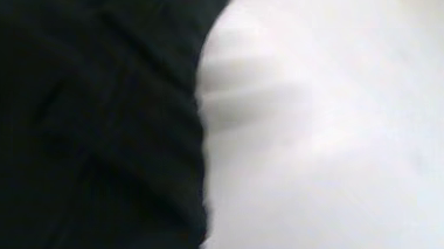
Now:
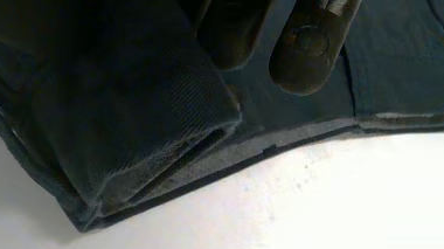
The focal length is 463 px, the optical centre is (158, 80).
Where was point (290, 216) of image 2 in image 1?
out of view
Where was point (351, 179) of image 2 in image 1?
out of view
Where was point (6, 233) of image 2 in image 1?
out of view
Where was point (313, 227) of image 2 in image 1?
out of view
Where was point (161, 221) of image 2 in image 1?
out of view
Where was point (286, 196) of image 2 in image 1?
out of view
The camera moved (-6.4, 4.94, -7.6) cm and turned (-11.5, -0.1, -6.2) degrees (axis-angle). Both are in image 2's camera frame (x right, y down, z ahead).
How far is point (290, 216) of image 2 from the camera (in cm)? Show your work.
In image 1: out of view, so can't triangulate
Depth ≈ 21.7 cm
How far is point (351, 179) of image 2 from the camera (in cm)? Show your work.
In image 1: out of view, so can't triangulate
Depth ≈ 25.0 cm
